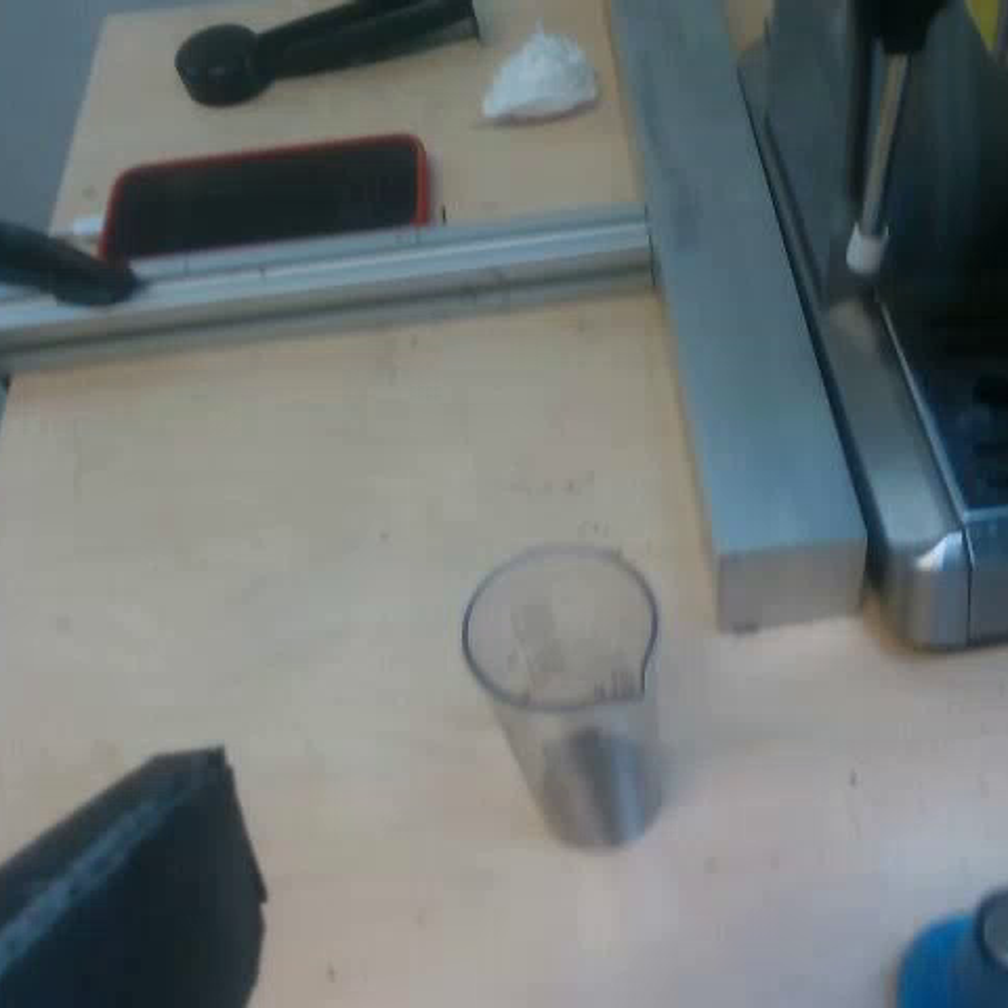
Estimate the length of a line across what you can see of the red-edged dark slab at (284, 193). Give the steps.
True size ≈ 14.8 cm
Edges: (106, 216), (429, 176)
Size in the image = √((429 − 106)² + (216 − 176)²) = 325 px
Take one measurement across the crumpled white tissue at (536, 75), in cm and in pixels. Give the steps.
True size ≈ 5.0 cm
Edges: (493, 80), (593, 69)
Size in the image = √((593 − 493)² + (80 − 69)²) = 101 px
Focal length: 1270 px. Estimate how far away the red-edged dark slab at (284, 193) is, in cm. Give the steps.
Distance = focal length × true size / size in the image = 1270 × 14.8 / 325 = 57.8 cm
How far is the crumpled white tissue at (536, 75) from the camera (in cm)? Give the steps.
Distance = focal length × true size / size in the image = 1270 × 5.0 / 101 = 62.9 cm
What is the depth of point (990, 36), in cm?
28.7
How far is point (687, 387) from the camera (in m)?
0.467
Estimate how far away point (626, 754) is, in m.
0.363
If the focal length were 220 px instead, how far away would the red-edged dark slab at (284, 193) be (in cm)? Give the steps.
Distance = focal length × true size / size in the image = 220 × 14.8 / 325 = 10.0 cm
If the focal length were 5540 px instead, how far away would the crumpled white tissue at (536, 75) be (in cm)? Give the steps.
Distance = focal length × true size / size in the image = 5540 × 5.0 / 101 = 274.3 cm
